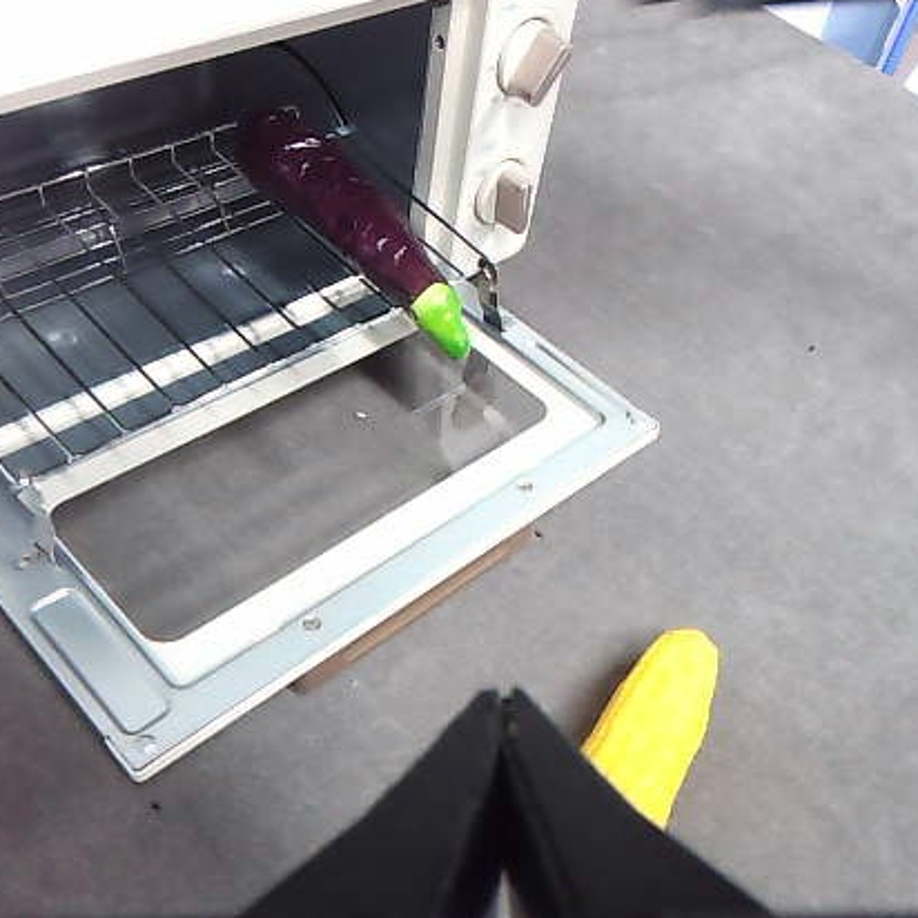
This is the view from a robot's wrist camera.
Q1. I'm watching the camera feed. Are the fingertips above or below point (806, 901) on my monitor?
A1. above

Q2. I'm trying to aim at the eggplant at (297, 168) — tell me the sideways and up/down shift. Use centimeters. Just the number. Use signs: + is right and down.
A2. [-9.9, -5.9]

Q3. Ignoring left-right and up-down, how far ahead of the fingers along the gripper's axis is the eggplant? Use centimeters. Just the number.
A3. 41.2

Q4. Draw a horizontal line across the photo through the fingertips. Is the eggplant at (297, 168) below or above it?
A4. above

